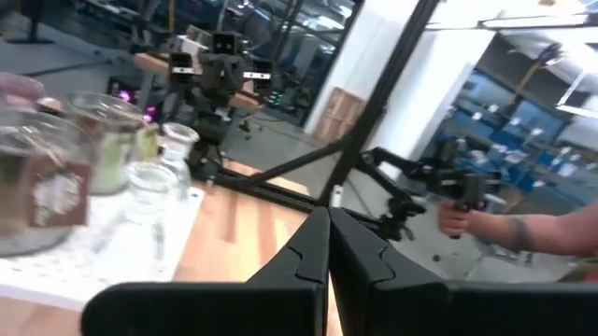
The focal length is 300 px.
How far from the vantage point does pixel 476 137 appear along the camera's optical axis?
423.4 centimetres

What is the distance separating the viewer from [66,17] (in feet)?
13.394

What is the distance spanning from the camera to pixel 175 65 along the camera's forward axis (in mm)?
543

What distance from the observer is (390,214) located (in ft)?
3.042

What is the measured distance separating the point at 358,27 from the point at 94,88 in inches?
134.60

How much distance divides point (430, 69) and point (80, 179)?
4224mm

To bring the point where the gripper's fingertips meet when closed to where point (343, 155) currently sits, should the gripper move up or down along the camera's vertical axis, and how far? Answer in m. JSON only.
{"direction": "up", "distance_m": 0.060}

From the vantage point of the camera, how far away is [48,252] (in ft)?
0.749

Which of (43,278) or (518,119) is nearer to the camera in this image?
(43,278)

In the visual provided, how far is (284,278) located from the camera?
59 millimetres

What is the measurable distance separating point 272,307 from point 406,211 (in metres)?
0.903

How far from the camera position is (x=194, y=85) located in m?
0.555

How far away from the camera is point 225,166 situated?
894mm

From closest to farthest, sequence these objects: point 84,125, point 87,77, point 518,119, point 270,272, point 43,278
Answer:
point 270,272 → point 43,278 → point 84,125 → point 87,77 → point 518,119

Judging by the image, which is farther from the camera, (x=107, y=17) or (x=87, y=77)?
(x=107, y=17)

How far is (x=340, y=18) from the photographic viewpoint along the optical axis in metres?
4.153

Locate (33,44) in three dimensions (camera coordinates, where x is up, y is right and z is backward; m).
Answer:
(1.449, -3.063, -3.427)

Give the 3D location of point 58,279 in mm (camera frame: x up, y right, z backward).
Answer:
(-77, -172, -212)

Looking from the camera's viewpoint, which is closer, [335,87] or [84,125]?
[84,125]

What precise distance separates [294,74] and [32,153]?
14.403 feet

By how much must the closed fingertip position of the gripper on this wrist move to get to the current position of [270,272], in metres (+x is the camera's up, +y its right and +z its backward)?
(-0.002, -0.016, 0.047)

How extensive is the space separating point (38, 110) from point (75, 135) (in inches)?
3.73

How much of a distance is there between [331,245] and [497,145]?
16.395 feet

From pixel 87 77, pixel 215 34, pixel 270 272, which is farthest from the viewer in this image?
pixel 87 77

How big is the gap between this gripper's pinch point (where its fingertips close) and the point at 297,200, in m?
0.776

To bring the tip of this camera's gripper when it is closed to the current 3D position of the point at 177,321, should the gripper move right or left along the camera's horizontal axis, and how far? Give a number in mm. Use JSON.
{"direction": "left", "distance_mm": 25}

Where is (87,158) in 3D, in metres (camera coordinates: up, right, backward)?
(0.011, -0.177, -0.248)
